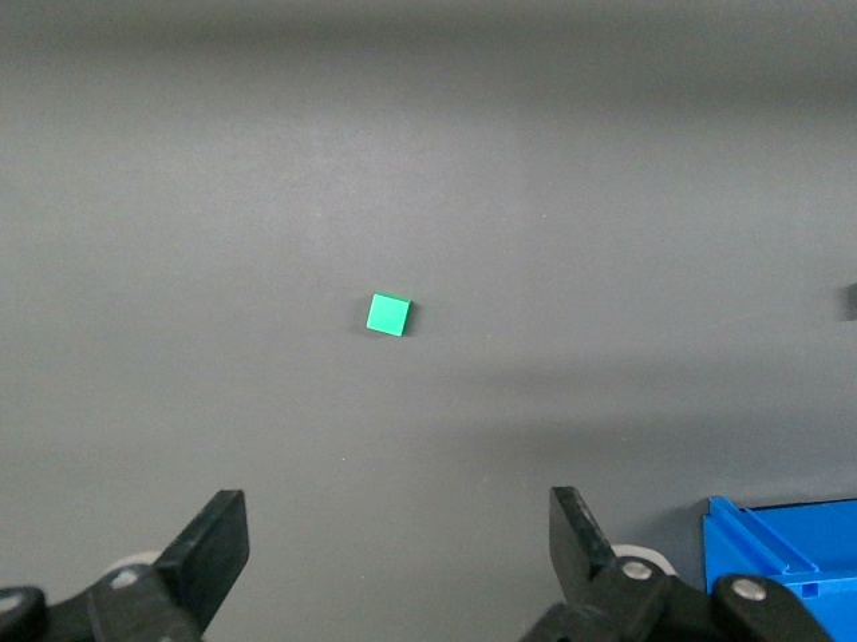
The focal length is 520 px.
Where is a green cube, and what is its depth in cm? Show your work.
Position in the image: (388, 310)
Edges: (369, 309), (406, 318)
Size in pixels = √((406 - 369)² + (318 - 309)²) = 38 px
Physical size ≈ 3.8 cm
Depth = focal length · physical size / size in pixels = 520 · 3.8 / 38 = 52.0 cm
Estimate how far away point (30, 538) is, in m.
0.593
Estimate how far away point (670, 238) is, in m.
0.537
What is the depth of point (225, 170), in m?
0.538
